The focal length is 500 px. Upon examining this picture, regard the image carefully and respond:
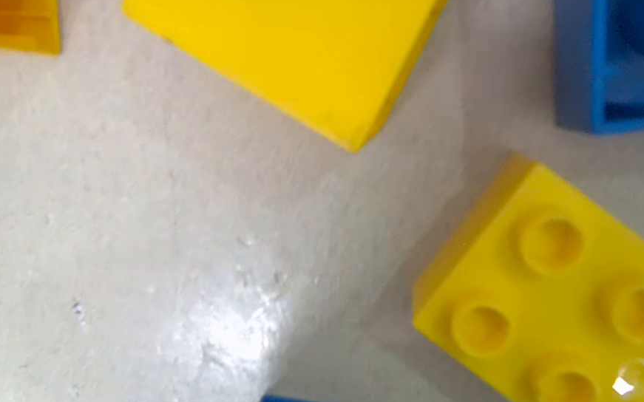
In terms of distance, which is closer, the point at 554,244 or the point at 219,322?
the point at 554,244

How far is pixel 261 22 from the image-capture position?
6.8 cm

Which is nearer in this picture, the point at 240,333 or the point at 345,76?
the point at 345,76

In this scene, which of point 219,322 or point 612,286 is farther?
point 219,322

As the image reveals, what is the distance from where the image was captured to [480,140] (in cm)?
9.6

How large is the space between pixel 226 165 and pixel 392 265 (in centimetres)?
4.0

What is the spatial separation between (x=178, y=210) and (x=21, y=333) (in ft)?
0.18

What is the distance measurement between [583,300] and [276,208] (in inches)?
2.32

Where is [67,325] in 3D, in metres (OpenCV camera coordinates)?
(-0.063, 0.029, 0.120)

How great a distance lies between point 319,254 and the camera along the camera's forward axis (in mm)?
106

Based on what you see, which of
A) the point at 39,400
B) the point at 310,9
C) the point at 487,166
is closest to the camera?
the point at 310,9

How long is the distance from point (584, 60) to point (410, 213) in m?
0.04

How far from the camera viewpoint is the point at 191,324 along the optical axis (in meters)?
0.11

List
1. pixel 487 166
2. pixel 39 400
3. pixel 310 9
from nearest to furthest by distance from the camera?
pixel 310 9
pixel 487 166
pixel 39 400

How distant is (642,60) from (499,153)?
2.6 cm

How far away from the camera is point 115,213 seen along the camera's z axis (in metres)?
0.11

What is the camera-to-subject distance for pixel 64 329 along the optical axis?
0.12 metres

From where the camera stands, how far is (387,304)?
105 mm

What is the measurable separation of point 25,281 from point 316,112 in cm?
9.4

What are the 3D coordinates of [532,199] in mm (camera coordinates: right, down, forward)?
(32, 0, 78)

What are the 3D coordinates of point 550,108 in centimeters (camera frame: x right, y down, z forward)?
(4.2, -1.5, 9.3)

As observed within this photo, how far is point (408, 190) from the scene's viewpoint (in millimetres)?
100

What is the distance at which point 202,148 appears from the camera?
106 mm
